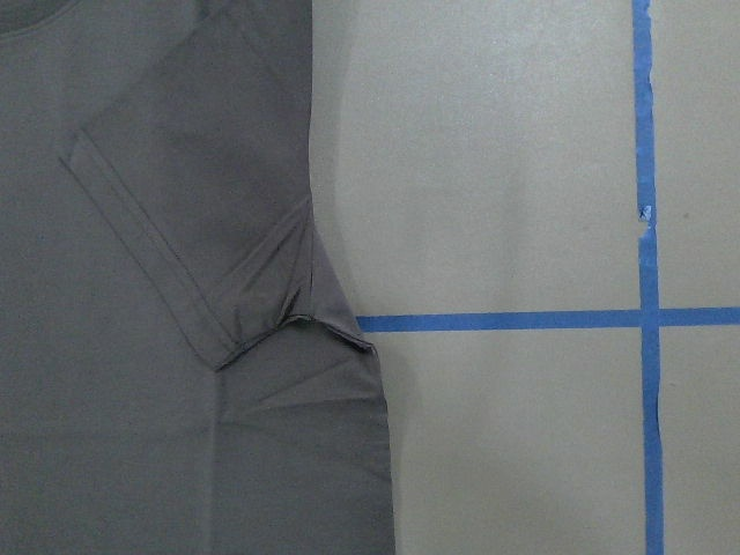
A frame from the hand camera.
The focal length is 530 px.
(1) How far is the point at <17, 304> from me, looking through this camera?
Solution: 13.4in or so.
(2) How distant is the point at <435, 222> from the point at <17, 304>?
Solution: Straight line: 10.6in.
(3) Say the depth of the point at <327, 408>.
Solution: Looks like 12.5in.
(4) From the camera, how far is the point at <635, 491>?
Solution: Approximately 11.9in.
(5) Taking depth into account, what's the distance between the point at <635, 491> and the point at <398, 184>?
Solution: Roughly 8.7in.
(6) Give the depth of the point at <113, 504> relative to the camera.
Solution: Estimated at 13.1in.
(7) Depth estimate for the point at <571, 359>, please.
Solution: About 12.0in.
